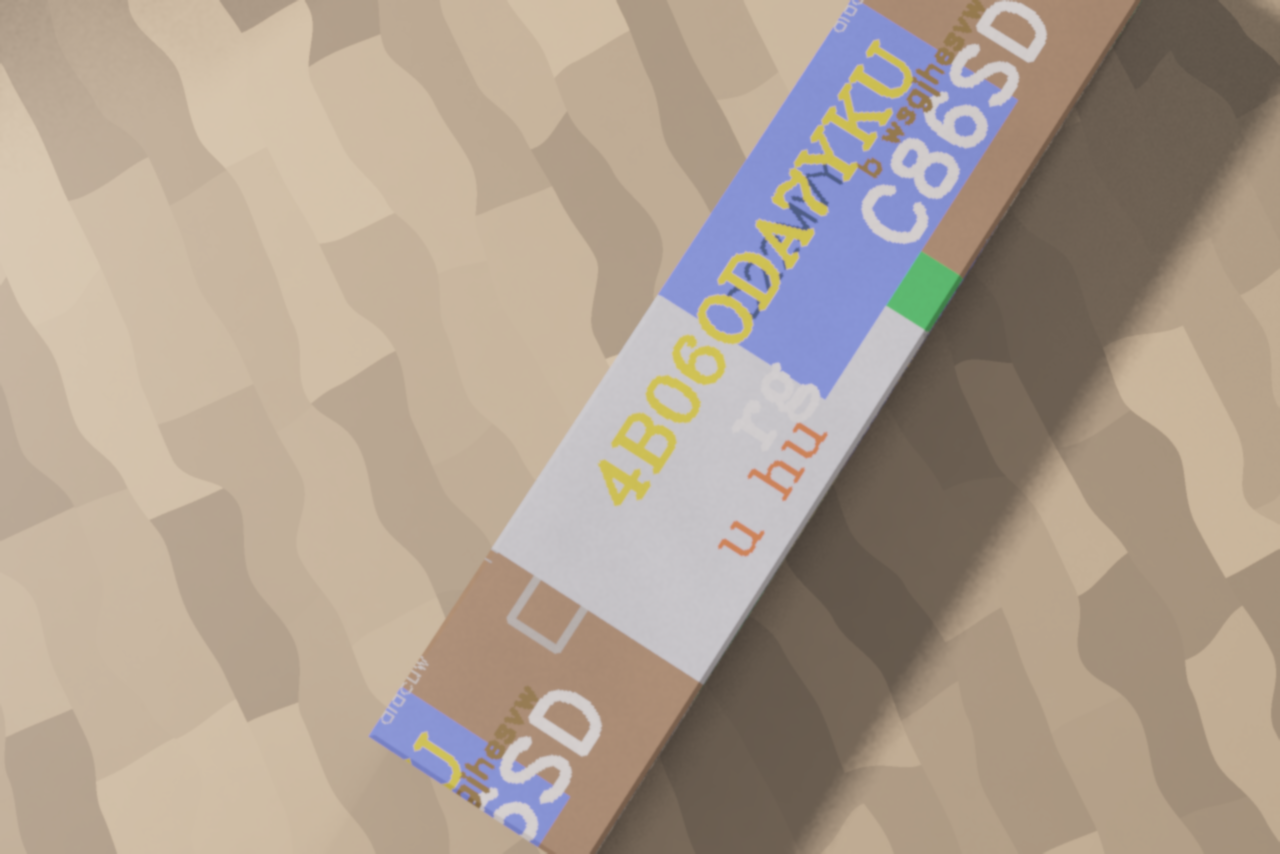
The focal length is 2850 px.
the point at (721, 422) range from camera ... 46 centimetres
lens-to-point at (884, 129) distance ... 47 centimetres
the point at (609, 700) distance from lens ... 46 centimetres
the point at (466, 603) camera distance ... 46 centimetres
depth reading for the point at (607, 746) ... 46 centimetres
depth to the point at (961, 160) ... 47 centimetres
